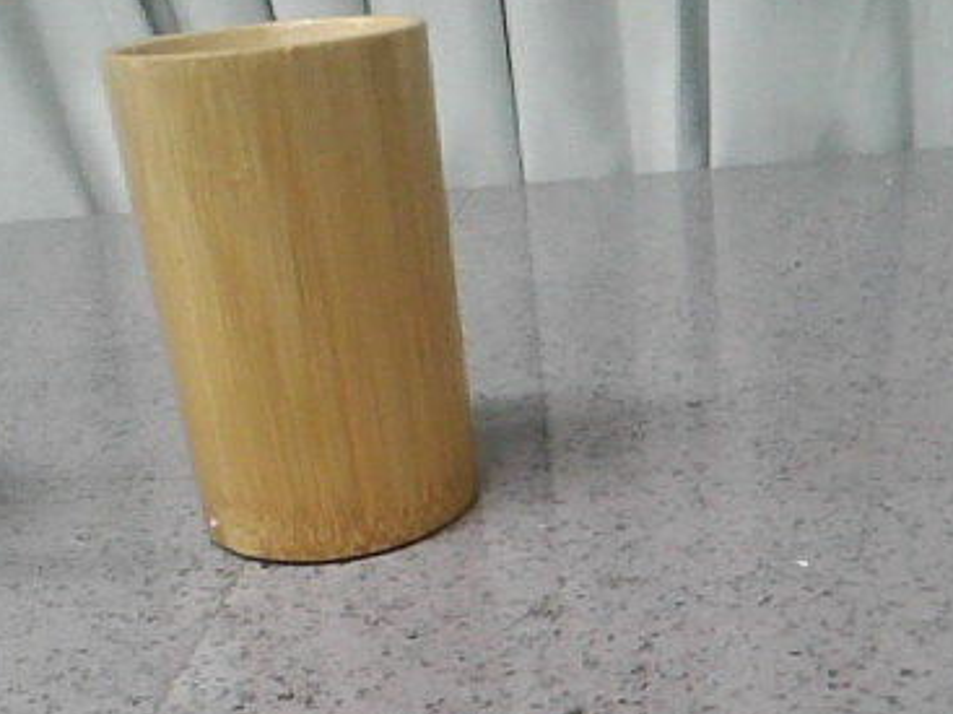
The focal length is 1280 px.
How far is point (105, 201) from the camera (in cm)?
78.5
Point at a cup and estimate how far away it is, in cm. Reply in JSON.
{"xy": [281, 149], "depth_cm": 29.8}
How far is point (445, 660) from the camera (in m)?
0.295
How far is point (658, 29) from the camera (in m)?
0.708
